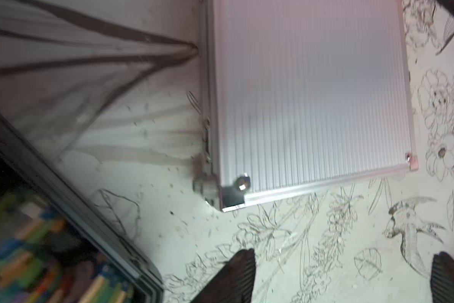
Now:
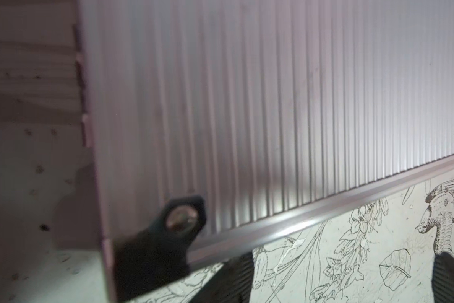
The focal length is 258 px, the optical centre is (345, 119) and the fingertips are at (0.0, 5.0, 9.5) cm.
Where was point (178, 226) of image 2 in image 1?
[239, 191]
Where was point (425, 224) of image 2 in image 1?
[390, 231]
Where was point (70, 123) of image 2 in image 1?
[183, 164]
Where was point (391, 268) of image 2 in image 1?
[364, 262]
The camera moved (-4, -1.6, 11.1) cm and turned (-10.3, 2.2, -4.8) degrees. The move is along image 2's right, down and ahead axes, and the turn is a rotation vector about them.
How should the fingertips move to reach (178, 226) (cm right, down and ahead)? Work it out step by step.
In image 1: (239, 191)
Lens distortion: small
Without the rotation = (239, 191) rotated by (10.3, -2.2, 4.8) degrees = (227, 134)
Shift in y = 134 - 226 = -92 px
Pixels from centre = 134 - 119 = 15 px
Depth = (focal length · move down - pixels from centre · move ahead) / shift = (258 · (-1.6) - 15 · 11.1) / (-92) = (-412.8 - 166.5) / (-92) = -579.3 / (-92) = 6.3 cm
Right of the camera ≈ -4.1 cm
Down from the camera ≈ 2.4 cm
Offset = (right, down, depth) - fingertips = (-4.1, 2.4, 6.3) - (0.0, 5.0, 9.5) = (-4.1, -2.6, -3.2) cm
Between the fingers? no
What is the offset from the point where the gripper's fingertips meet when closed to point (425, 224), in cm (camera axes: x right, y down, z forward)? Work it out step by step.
In image 1: (390, 231)
Lens distortion: small
Without the rotation = (390, 231) rotated by (10.3, -2.2, 4.8) degrees = (370, 182)
Shift in x = 370 - 425 = -55 px
Pixels from centre = 370 - 345 = 25 px
Depth = (focal length · move right - pixels from centre · move ahead) / shift = (258 · (-4) - 25 · 11.1) / (-55) = (-1032 - 277.5) / (-55) = -1309.5 / (-55) = 23.8 cm
Right of the camera ≈ 7.4 cm
Down from the camera ≈ 9.1 cm
Offset = (right, down, depth) - fingertips = (7.4, 9.1, 23.8) - (0.0, 5.0, 9.5) = (7.4, 4.1, 14.3) cm
Between the fingers? no
